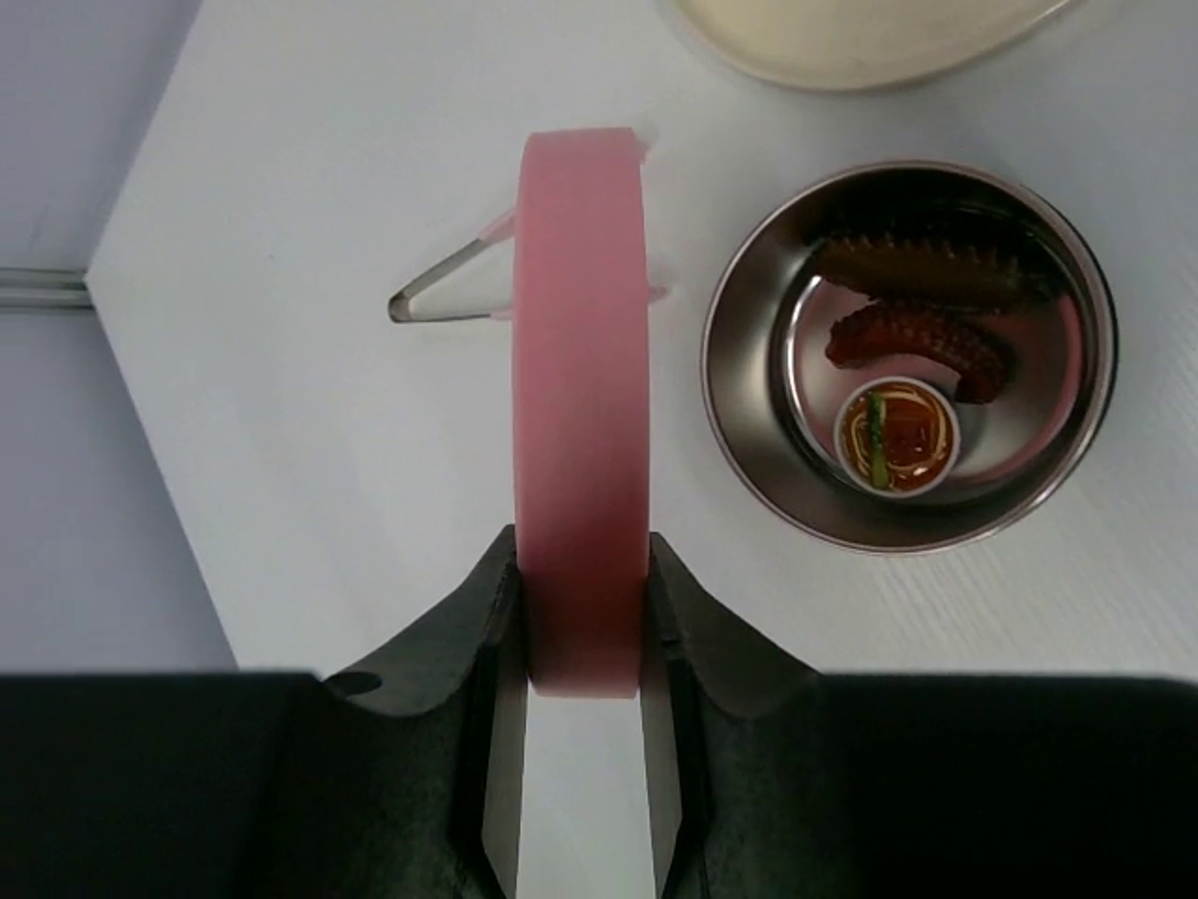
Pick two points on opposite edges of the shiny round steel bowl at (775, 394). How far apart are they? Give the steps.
True span: about 11.7 cm
Opposite edges: (702, 356), (1116, 356)
Apparent span = 1116 - 702 = 414 px
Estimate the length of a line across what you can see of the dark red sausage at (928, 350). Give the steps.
True span: about 5.8 cm
Opposite edges: (837, 324), (1008, 373)
Apparent span = sqrt((1008 - 837)^2 + (373 - 324)^2) = 178 px
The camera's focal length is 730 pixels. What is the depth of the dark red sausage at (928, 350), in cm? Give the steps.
Distance = focal length * true span / apparent span = 730 * 5.8 / 178 = 23.8 cm
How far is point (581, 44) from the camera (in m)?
0.33
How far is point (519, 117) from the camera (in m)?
0.36
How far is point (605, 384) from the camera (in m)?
0.11
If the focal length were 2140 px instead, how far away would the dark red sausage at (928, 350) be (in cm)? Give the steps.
Distance = focal length * true span / apparent span = 2140 * 5.8 / 178 = 69.7 cm
